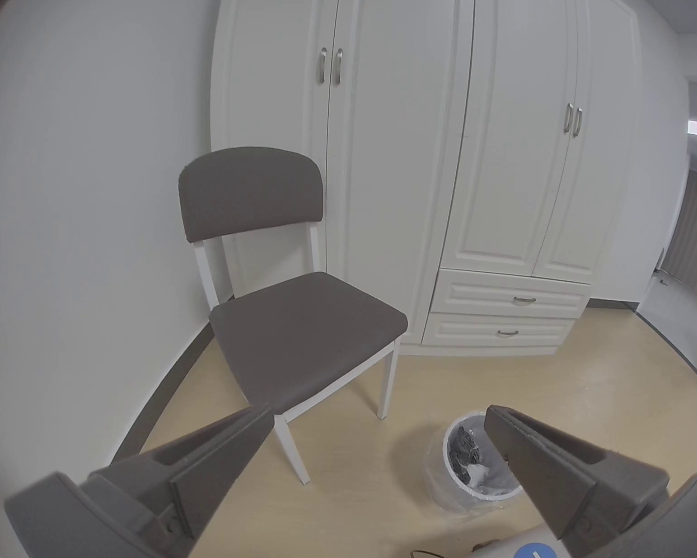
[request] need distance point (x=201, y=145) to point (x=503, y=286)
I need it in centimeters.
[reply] 139.2 cm
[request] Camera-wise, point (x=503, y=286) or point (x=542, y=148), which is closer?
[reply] Point (x=542, y=148)
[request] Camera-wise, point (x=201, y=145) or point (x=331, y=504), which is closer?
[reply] Point (x=331, y=504)
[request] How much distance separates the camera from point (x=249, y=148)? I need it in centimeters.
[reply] 52.2 cm
